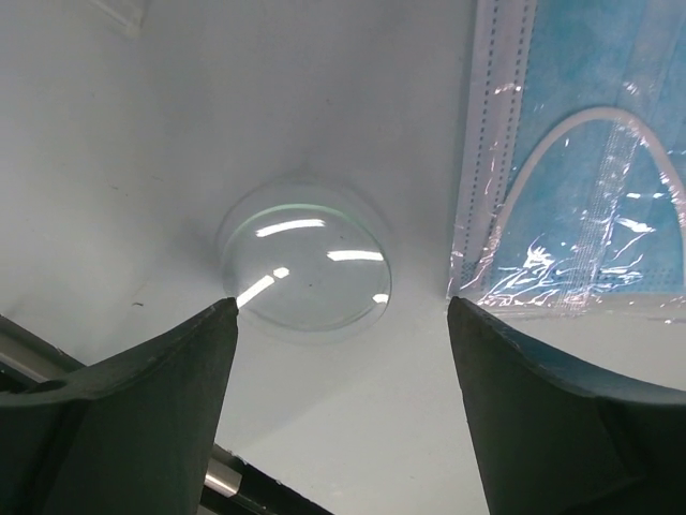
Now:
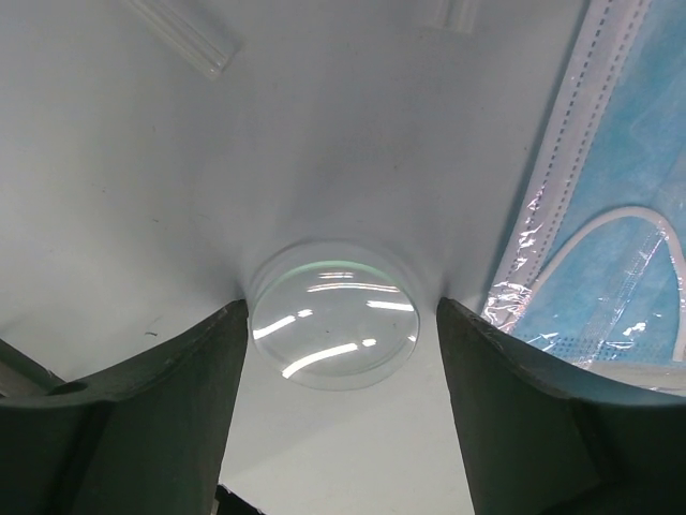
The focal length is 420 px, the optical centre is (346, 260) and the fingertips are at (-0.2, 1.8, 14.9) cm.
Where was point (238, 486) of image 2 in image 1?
[254, 456]
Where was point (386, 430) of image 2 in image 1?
[386, 387]
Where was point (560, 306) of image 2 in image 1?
[537, 234]
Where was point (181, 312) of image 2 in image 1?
[162, 279]
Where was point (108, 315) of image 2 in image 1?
[97, 289]
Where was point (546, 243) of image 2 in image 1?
[504, 162]
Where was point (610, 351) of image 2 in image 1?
[608, 280]
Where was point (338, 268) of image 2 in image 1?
[299, 215]
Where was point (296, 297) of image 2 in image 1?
[268, 256]
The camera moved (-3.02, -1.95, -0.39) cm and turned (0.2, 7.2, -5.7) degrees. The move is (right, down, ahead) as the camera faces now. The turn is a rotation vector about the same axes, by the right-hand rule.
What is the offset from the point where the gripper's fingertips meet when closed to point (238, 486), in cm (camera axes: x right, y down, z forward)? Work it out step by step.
Match in image 1: (254, 456)
Lens distortion: small
With the camera's turn undone = (254, 456) rotated by (-0.2, -7.2, 5.7) degrees = (176, 452)
Disparity in x = 176 - 238 = -62 px
Pixels from centre = 176 - 346 = -170 px
Depth = (focal length · move right - pixels from centre · move ahead) / disparity = (420 · (-3.02) - (-170) · (-0.39)) / (-62) = (-1268.4 - 66.3) / (-62) = -1334.7 / (-62) = 21.5 cm
Right of the camera = (x - centre x) · depth / focal length = (238 - 346) · 21.5 / 420 = -5.5 cm
Down from the camera = (y - centre y) · depth / focal length = (486 - 260) · 21.5 / 420 = 11.6 cm
Offset = (right, down, depth) - fingertips = (-5.5, 11.6, 21.5) - (-0.2, 1.8, 14.9) = (-5.3, 9.8, 6.6) cm
Would the fingertips close on that exact spot? no
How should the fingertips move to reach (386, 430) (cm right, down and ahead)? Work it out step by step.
Match in image 1: (386, 387)
Lens distortion: small
With the camera's turn undone = (386, 387) rotated by (-0.2, -7.2, 5.7) degrees = (320, 389)
Disparity in x = 320 - 386 = -66 px
Pixels from centre = 320 - 346 = -26 px
Depth = (focal length · move right - pixels from centre · move ahead) / disparity = (420 · (-3.02) - (-26) · (-0.39)) / (-66) = (-1268.4 - 10.14) / (-66) = -1278.54 / (-66) = 19.4 cm
Right of the camera = (x - centre x) · depth / focal length = (386 - 346) · 19.4 / 420 = 1.8 cm
Down from the camera = (y - centre y) · depth / focal length = (430 - 260) · 19.4 / 420 = 7.9 cm
Offset = (right, down, depth) - fingertips = (1.8, 7.9, 19.4) - (-0.2, 1.8, 14.9) = (2.0, 6.1, 4.5) cm
Would the fingertips close on that exact spot? no
